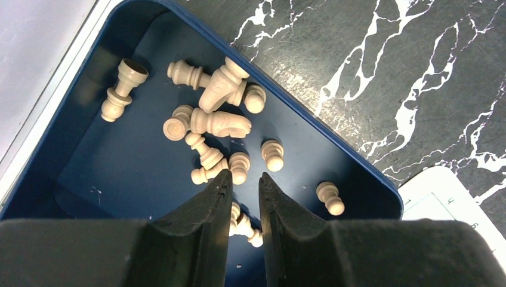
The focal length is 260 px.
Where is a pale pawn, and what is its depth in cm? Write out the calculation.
Location: (327, 191)
Edge pixels: (322, 182), (338, 215)
Apparent span = √((338 − 322)² + (215 − 182)²) = 37 px
Actual span ≈ 2.8 cm
Depth = focal length × actual span / apparent span = 260 × 2.8 / 37 = 19.7 cm
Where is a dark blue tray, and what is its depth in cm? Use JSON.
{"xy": [108, 170], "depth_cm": 19.3}
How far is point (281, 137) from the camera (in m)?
0.185
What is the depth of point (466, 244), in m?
0.032
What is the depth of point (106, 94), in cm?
17.2
